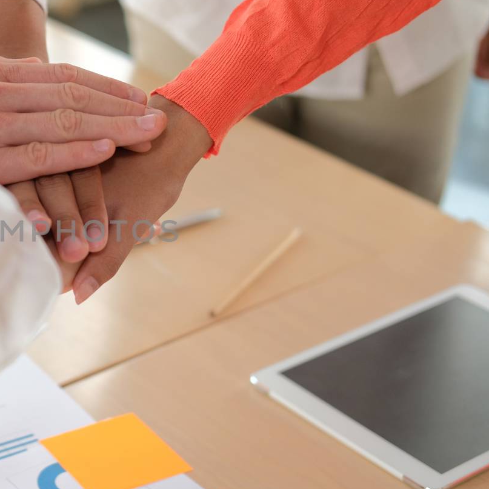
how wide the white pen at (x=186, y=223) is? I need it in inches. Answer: ~0.4 inches
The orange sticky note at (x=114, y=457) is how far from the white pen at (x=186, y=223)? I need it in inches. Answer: ~12.3 inches
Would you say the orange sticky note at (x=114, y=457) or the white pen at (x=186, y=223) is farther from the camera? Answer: the white pen
